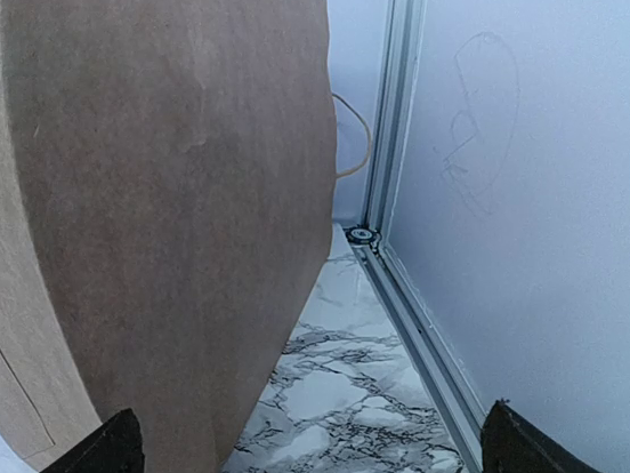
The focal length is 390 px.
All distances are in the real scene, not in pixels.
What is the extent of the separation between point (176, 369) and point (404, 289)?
338mm

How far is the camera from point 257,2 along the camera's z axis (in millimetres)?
159

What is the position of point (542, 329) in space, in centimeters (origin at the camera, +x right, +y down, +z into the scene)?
(15.9, 6.5, 23.8)

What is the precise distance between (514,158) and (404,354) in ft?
0.571

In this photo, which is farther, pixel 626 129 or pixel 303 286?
pixel 303 286

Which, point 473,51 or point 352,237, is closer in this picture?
point 473,51

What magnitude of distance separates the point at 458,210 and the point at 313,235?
14.0 centimetres

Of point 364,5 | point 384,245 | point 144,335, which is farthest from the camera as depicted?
point 384,245

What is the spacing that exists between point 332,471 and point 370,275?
0.749 feet

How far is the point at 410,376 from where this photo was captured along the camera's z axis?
0.274 meters

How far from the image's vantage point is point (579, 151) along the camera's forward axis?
0.671ft

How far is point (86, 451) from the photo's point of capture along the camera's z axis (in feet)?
0.220

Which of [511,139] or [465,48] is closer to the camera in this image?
[511,139]

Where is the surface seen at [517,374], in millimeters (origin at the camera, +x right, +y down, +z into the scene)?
(153, 103, 258)

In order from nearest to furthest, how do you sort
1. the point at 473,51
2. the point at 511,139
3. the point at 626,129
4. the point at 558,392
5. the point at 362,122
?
the point at 626,129 < the point at 558,392 < the point at 511,139 < the point at 473,51 < the point at 362,122

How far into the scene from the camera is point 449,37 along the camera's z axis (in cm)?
34.6

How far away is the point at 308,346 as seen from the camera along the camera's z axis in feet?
0.971

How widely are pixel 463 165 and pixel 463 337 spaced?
159 millimetres

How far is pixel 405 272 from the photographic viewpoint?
0.461 metres

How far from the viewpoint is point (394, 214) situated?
0.502 meters

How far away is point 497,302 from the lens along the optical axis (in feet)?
0.961

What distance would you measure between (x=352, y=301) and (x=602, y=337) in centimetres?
21.5

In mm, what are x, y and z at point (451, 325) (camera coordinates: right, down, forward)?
(132, 85, 360)
